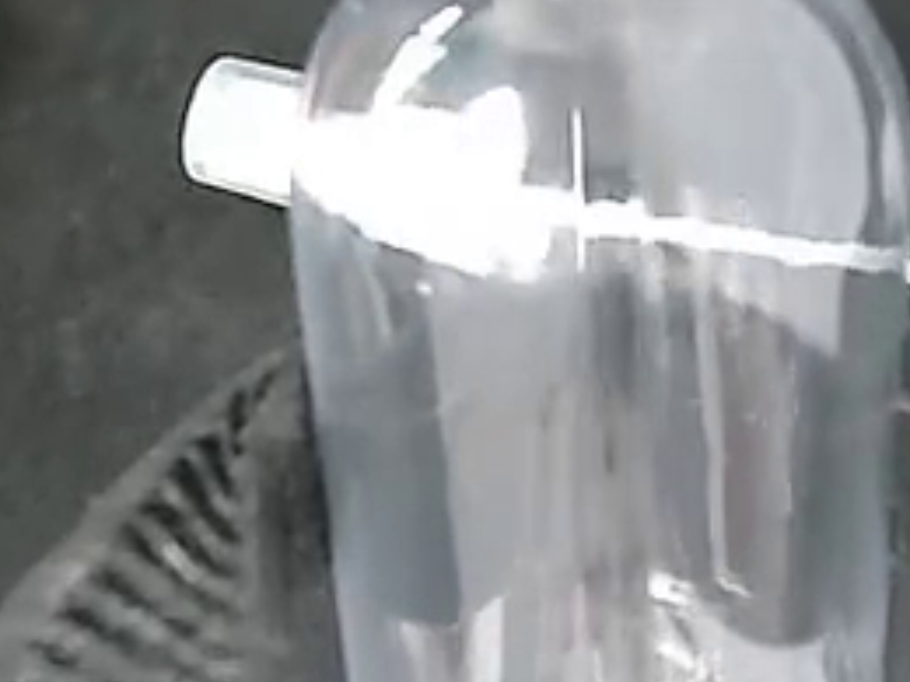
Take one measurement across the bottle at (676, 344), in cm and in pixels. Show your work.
True size ≈ 4.3 cm
Opposite edges: (306, 344), (901, 344)
Size in pixels = 901 - 306 = 595 px
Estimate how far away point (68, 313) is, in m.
0.219
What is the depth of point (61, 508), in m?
0.215
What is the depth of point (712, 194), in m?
0.106
